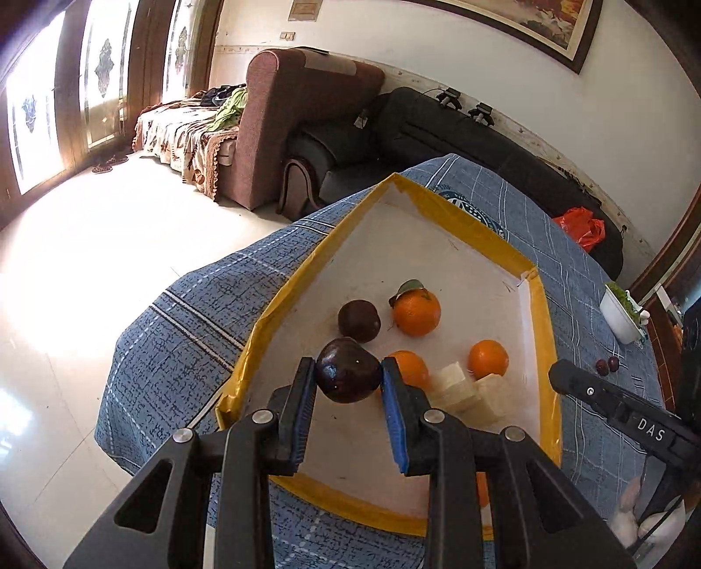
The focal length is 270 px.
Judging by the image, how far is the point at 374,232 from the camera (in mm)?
262

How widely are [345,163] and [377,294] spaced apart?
3.812 ft

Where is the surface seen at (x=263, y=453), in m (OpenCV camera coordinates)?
(-0.023, 0.043, 0.061)

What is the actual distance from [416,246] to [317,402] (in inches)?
7.73

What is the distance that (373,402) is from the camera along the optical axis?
0.514 ft

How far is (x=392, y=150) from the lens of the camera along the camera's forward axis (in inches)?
53.40

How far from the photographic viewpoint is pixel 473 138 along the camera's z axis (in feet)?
3.914

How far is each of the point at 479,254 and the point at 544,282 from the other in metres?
0.156

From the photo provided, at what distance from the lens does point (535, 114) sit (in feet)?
3.463

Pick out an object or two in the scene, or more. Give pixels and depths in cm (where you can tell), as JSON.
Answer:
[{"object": "large framed painting", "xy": [539, 22]}, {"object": "long black leather sofa", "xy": [482, 145], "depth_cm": 119.0}, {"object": "brown fabric armchair", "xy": [280, 127], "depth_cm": 106.8}]

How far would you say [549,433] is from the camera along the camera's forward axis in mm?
147

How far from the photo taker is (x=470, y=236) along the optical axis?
30.8cm

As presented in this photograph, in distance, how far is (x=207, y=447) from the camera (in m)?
0.062

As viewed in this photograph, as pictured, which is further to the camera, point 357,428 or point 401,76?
point 401,76

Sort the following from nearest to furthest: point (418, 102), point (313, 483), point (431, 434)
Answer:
point (431, 434) → point (313, 483) → point (418, 102)

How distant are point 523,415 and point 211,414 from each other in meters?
0.243

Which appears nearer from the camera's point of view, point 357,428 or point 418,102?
point 357,428

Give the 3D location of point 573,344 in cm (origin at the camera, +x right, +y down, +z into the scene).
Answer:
(31.9, 7.1, 28.0)
